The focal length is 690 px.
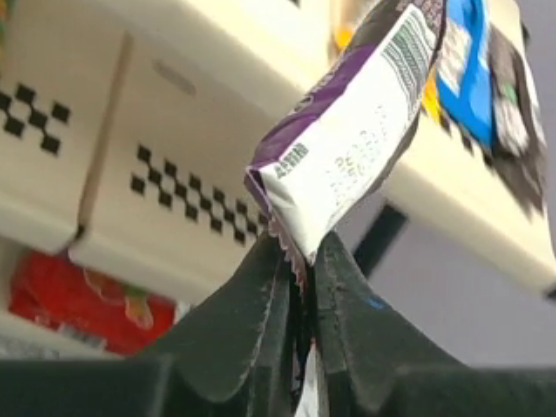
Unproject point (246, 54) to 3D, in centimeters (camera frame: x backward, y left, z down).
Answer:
(-26.6, 1.2, -6.0)

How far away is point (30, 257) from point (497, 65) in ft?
1.318

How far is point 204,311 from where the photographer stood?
3.85 inches

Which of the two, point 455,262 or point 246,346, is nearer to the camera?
point 246,346

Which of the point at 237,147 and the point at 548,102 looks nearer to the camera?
the point at 237,147

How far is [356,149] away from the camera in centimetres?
14.1

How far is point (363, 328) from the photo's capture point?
3.58 inches

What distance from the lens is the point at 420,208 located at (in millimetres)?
358

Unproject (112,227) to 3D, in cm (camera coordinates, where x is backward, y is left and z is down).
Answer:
(-44.6, 10.6, 1.2)

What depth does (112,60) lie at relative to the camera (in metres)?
0.484

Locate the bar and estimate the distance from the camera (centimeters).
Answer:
(358, 121), 14.2 centimeters

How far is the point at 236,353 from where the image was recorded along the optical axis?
8.3 cm

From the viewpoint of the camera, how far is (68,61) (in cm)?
45.7

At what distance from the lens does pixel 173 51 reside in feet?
0.841

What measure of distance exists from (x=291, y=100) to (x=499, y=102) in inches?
7.71

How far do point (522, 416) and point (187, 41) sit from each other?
23.7 centimetres

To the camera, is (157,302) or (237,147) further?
(157,302)

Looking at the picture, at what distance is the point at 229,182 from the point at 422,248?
41.0 cm
